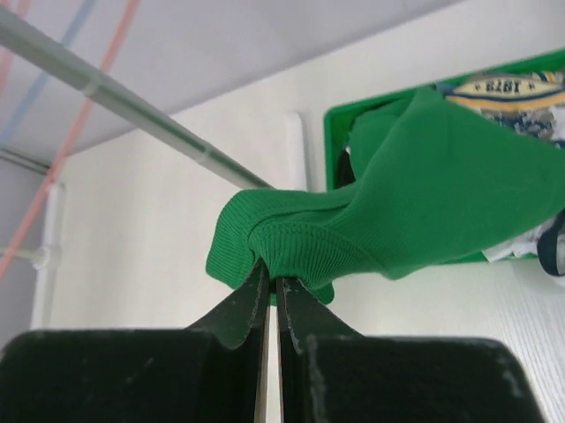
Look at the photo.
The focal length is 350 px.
The depth of the surface at (227, 175) is thirty-seven centimetres.
From the camera's viewpoint, the closer of the surface at (73, 59) and the surface at (515, 382) is the surface at (515, 382).
The distance separating the surface at (13, 177) and the surface at (73, 59) is roughly eighty-five centimetres.
